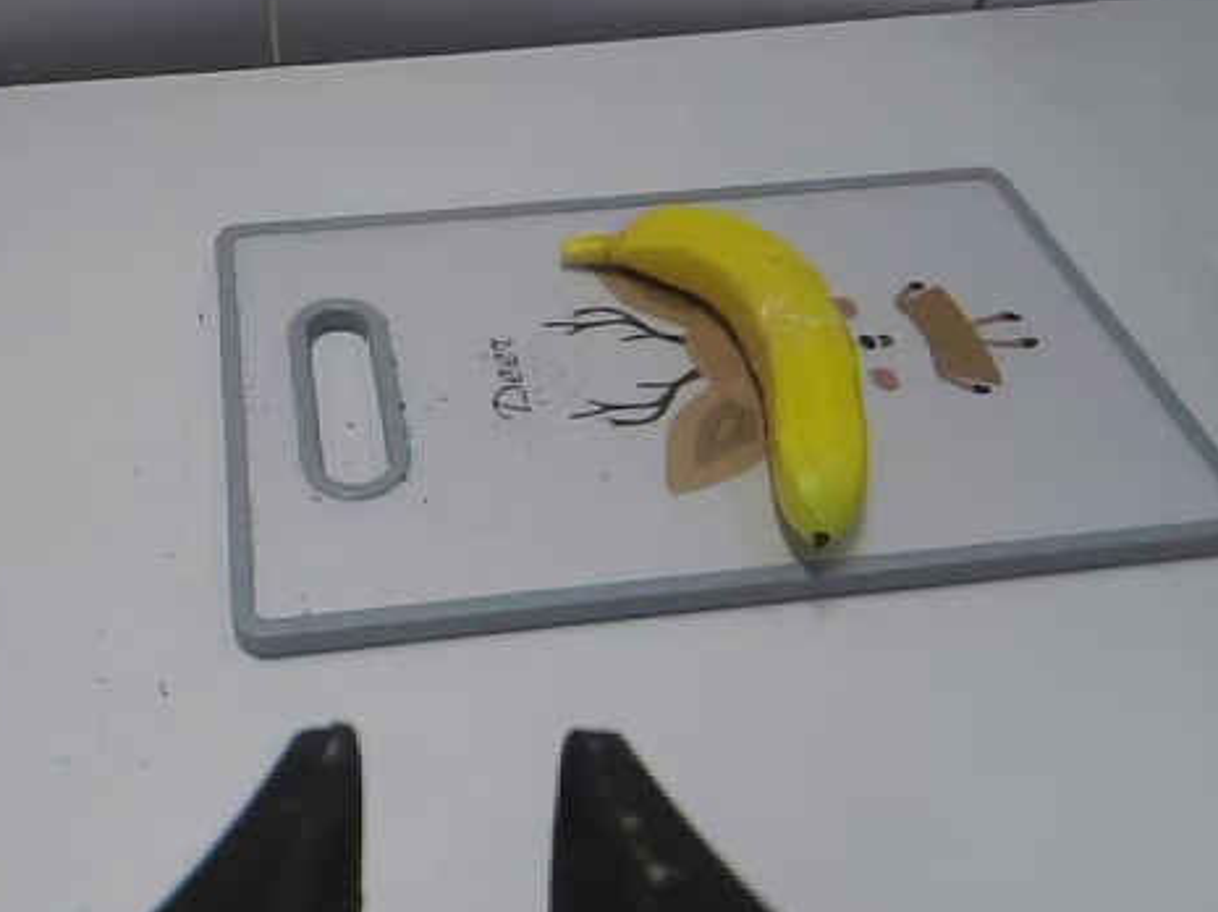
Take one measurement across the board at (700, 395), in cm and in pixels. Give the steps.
True size ≈ 36.5 cm
Edges: (226, 443), (1141, 352)
Size in the image = √((1141 − 226)² + (443 − 352)²) = 920 px
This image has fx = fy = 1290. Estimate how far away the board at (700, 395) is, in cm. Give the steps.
Distance from the camera = focal length × true size / size in the image = 1290 × 36.5 / 920 = 51.2 cm
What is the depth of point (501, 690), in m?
0.412
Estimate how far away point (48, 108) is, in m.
0.636
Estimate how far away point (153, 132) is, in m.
0.623
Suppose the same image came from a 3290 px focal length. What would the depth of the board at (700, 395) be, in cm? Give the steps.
Distance from the camera = focal length × true size / size in the image = 3290 × 36.5 / 920 = 130.5 cm
